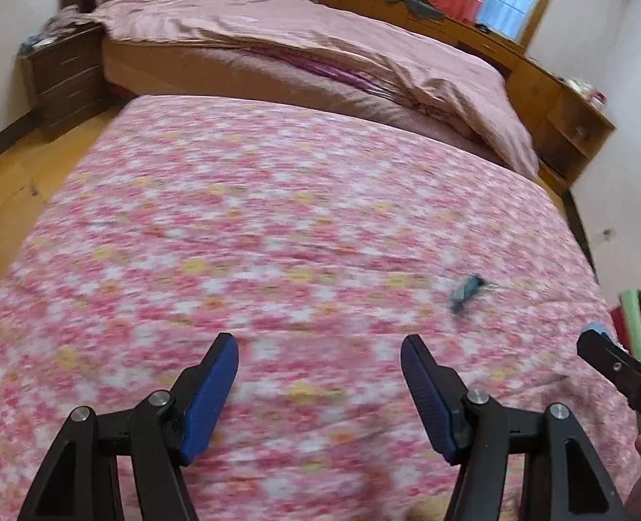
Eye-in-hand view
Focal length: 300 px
Quick one: depth of the point at (490, 40)? Roughly is fine. Reply in plain English.
Answer: I'd estimate 6 feet.
Need to know the nearer one: the point at (194, 370) or the point at (346, 276). Reply in plain English.
Answer: It looks like the point at (194, 370) is nearer.
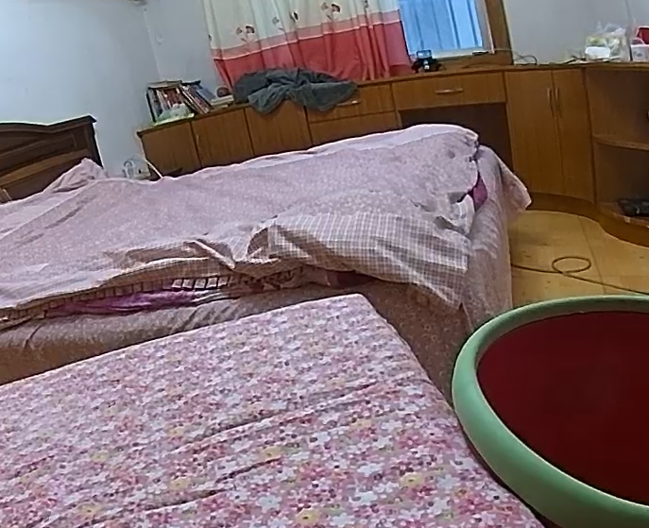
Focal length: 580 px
Quick one: depth of the point at (31, 125)? Roughly is fine. Reply in plain English.
Answer: I'd estimate 9 feet.
Need to know the nearer one: the point at (613, 364) or the point at (186, 88). Reply in plain English.
Answer: It looks like the point at (613, 364) is nearer.
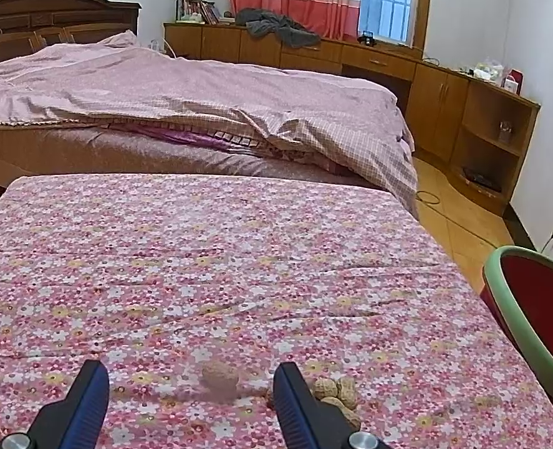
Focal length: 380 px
Quick one: depth of the point at (378, 380)? Roughly is fine. Reply in plain English.
Answer: I'd estimate 1 foot.
Need to know the nearer one: the point at (369, 0) or the point at (186, 281). Reply in plain English.
Answer: It looks like the point at (186, 281) is nearer.
